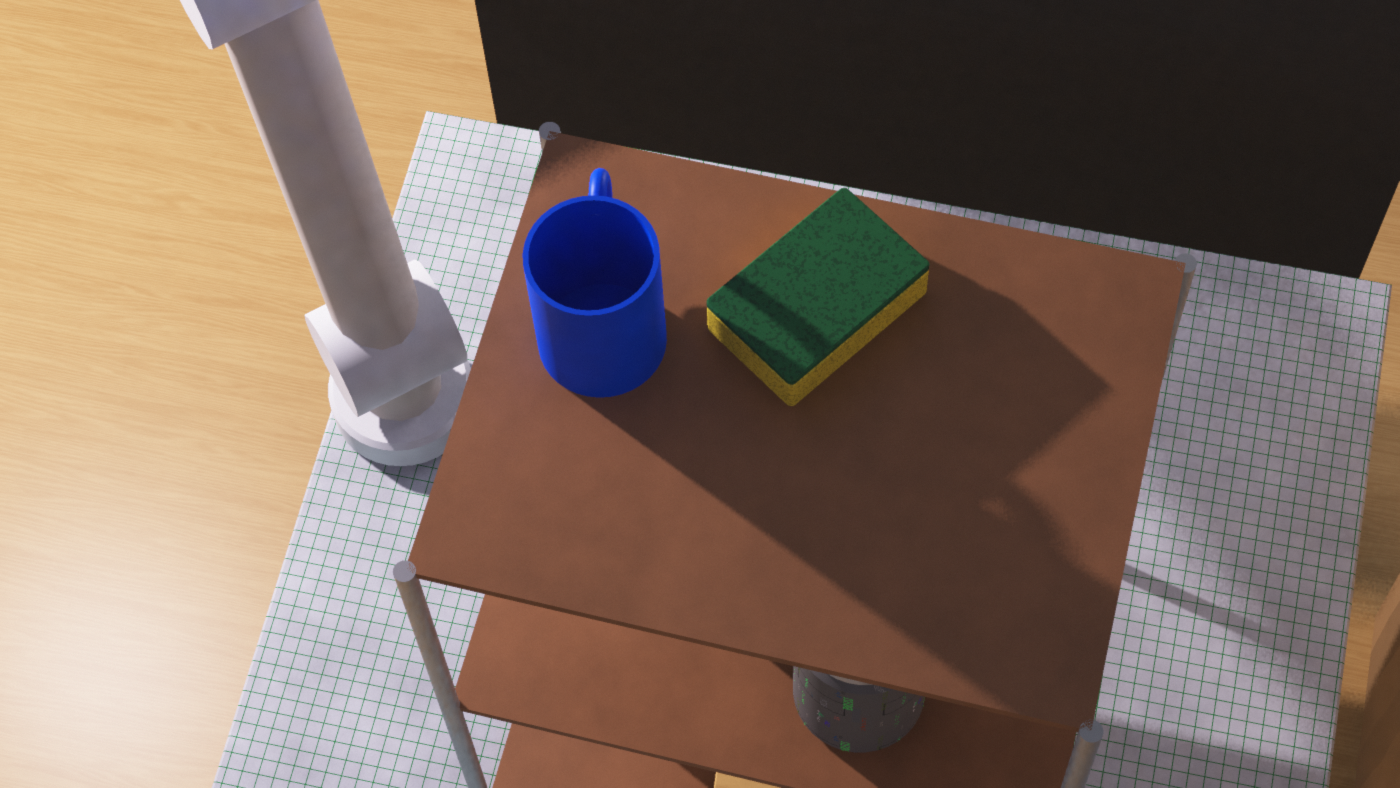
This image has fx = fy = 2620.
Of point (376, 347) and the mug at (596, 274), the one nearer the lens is the mug at (596, 274).
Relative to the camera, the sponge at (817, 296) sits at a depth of one hundred forty-four centimetres.
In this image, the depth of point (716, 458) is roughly one hundred forty-four centimetres.
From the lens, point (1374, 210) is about two hundred eighteen centimetres away.
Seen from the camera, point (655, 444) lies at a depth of one hundred forty-four centimetres.
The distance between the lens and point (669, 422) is one hundred forty-five centimetres.
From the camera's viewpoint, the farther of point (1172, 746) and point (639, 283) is point (1172, 746).
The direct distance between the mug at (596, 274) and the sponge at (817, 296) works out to thirteen centimetres.
